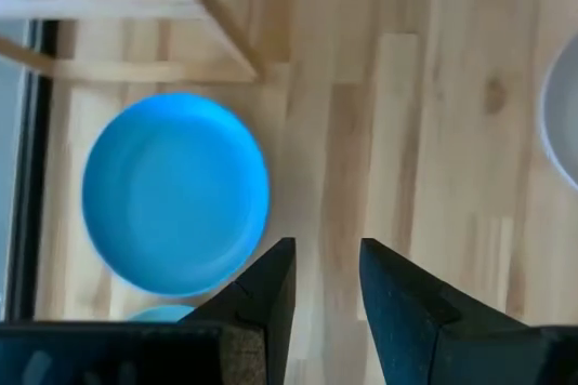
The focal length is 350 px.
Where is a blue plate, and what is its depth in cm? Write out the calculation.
Location: (175, 195)
Edge pixels: (175, 93), (175, 295)
Size in the image = 295 − 93 = 202 px
True size ≈ 19.8 cm
Depth = focal length × true size ÷ size in the image = 350 × 19.8 ÷ 202 = 34.3 cm
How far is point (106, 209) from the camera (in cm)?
36.5
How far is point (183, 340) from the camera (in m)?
0.04
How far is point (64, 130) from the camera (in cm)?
39.4
